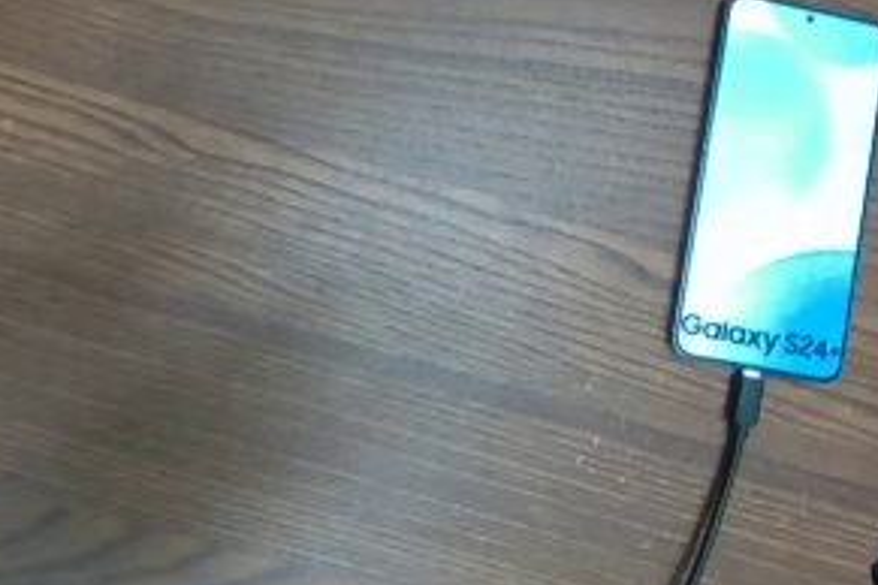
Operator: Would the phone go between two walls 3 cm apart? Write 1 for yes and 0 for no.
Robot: 0
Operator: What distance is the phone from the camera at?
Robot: 41.1 cm
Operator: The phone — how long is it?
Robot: 15.6 cm
